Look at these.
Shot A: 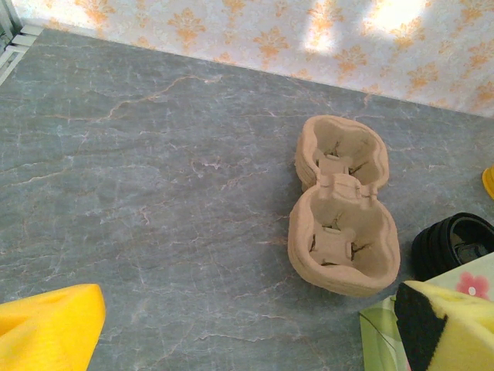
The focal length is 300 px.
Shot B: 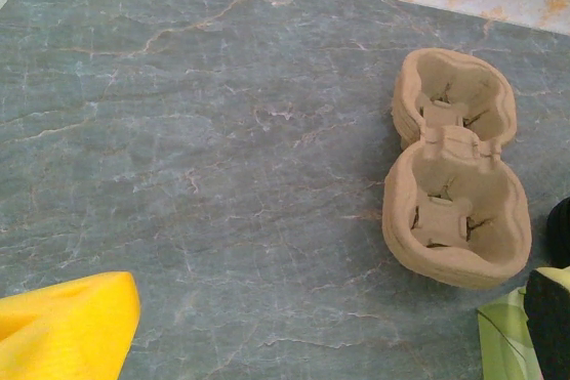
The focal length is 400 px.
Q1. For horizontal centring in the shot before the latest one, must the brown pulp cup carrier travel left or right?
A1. left

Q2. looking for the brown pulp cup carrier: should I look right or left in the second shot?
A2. right

